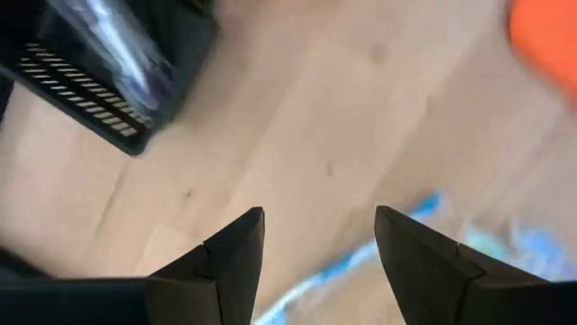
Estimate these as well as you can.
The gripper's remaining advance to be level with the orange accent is 11 centimeters.
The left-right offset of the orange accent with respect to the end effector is 15 centimeters to the right.
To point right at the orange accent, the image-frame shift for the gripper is up.
